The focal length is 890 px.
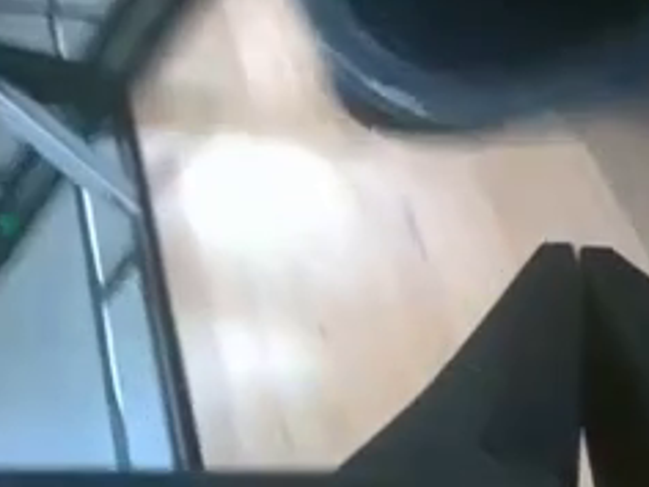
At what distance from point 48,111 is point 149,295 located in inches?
7.06

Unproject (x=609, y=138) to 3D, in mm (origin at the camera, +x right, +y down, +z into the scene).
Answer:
(118, -43, 358)

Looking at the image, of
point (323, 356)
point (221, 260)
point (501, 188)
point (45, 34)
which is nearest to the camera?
point (501, 188)

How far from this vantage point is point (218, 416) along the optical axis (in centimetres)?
58.9

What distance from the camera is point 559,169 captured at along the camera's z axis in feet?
1.240

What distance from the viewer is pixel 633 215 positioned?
344mm

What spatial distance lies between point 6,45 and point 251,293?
0.301m

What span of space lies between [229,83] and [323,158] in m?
0.133

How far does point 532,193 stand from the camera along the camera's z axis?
39.0 cm

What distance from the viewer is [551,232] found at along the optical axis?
380 mm

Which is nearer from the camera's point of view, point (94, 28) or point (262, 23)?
point (262, 23)

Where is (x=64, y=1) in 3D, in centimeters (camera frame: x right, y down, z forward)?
(-19.8, -19.0, 73.3)

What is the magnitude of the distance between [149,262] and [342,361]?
0.245 m

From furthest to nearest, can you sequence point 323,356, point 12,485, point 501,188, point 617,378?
1. point 323,356
2. point 501,188
3. point 617,378
4. point 12,485

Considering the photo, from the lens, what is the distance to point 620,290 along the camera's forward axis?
8.6 cm

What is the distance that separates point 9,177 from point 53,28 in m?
0.247

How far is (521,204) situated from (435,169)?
0.063 m

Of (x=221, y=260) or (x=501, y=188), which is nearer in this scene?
(x=501, y=188)

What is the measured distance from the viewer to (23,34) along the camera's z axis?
728 millimetres

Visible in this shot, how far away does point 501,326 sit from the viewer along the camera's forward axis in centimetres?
8.1

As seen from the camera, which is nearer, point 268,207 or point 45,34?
point 268,207

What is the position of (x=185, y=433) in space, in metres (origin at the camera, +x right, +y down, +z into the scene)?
(-0.085, 0.121, 0.622)

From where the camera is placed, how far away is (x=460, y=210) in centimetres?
42.7
